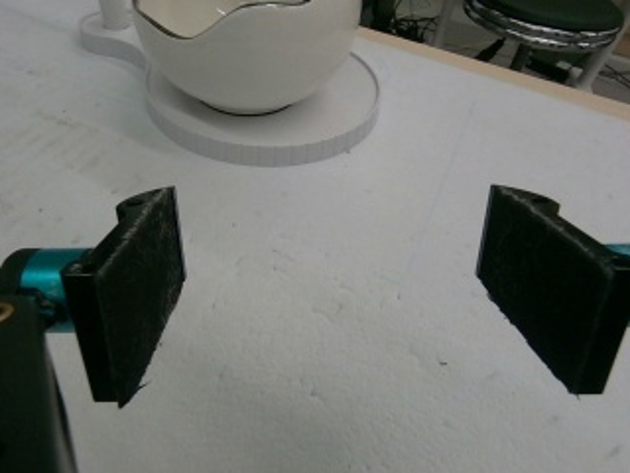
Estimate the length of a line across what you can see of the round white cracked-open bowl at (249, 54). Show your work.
Physical size: about 11.5 cm
Opposite edges: (146, 57), (345, 57)
Size in pixels = 345 - 146 = 199 px
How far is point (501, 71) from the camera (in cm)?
40.1
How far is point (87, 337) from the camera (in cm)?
7.4
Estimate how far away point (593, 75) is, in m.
1.58
